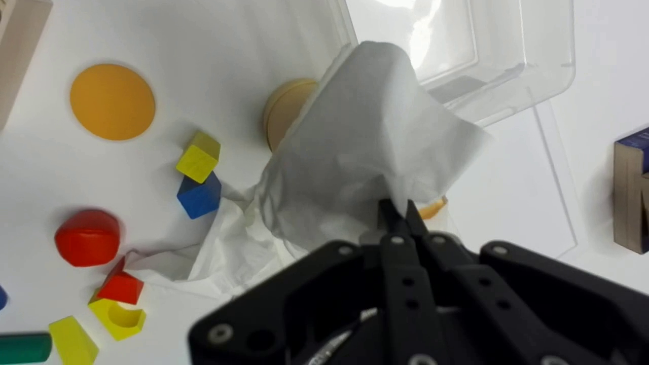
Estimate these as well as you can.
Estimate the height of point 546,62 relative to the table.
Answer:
It's 7.2 cm up.
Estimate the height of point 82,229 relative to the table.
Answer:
Its height is 3.9 cm.
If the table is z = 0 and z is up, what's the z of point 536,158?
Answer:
It's 0.0 cm up.
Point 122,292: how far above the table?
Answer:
It's 3.8 cm up.
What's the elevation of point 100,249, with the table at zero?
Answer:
Its height is 3.8 cm.
